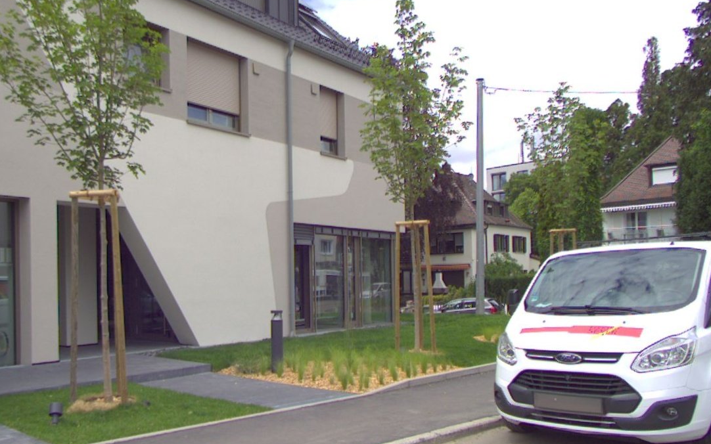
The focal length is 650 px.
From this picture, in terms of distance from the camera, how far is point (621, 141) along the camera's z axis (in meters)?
79.2

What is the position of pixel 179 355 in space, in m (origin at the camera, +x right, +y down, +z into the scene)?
(-3.04, 2.21, 10.88)

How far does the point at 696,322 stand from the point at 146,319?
14.7 m

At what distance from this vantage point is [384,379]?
30.8 ft

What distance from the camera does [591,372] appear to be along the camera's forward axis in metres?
6.21

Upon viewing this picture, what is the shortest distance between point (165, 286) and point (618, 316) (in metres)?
8.63

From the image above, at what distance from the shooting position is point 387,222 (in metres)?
19.5

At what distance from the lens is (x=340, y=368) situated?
960cm

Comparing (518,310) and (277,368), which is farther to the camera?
(277,368)

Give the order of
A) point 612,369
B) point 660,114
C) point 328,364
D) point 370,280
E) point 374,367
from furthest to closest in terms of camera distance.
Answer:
point 660,114
point 370,280
point 328,364
point 374,367
point 612,369

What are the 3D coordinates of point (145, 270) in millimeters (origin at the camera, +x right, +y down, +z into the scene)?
(-4155, 907, 12465)

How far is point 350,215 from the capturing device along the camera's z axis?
58.5 ft

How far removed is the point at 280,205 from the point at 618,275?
8.77 metres

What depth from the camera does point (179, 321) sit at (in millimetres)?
12863

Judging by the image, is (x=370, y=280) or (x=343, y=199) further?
(x=370, y=280)

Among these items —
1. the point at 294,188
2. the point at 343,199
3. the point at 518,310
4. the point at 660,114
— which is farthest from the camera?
the point at 660,114

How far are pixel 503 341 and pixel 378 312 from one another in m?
15.6

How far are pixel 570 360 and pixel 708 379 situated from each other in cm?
104

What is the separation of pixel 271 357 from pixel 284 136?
21.7ft

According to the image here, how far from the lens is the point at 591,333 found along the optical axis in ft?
20.4

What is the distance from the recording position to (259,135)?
14878 millimetres

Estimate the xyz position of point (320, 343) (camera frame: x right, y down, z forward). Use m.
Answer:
(-0.70, 2.31, 12.79)

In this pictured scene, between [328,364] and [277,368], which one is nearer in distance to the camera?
[277,368]
